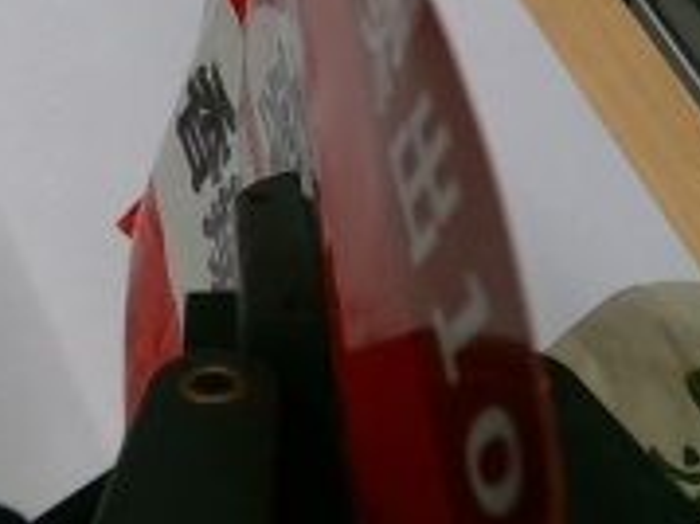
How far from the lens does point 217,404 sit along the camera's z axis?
0.232 ft

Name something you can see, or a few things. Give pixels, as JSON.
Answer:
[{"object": "red packet", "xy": [400, 205]}]

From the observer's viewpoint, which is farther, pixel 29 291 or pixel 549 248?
pixel 549 248

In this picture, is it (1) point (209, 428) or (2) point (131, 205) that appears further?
(2) point (131, 205)

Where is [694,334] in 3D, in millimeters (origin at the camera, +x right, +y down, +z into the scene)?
(91, 19, 243)

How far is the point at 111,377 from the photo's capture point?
1.086 feet

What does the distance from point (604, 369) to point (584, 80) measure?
0.219 metres

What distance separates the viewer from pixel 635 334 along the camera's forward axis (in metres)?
0.262

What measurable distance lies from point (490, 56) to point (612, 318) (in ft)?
0.660

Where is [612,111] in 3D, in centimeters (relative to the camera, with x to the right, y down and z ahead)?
(13.2, -7.8, 45.0)

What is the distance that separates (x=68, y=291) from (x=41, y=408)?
0.047 m

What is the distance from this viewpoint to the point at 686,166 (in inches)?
18.06

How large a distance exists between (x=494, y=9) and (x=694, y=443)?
0.841ft

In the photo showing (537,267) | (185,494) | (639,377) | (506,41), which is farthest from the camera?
(506,41)

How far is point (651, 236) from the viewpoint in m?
0.423

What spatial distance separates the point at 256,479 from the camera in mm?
63

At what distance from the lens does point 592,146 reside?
430mm

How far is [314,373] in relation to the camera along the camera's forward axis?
8.4 cm
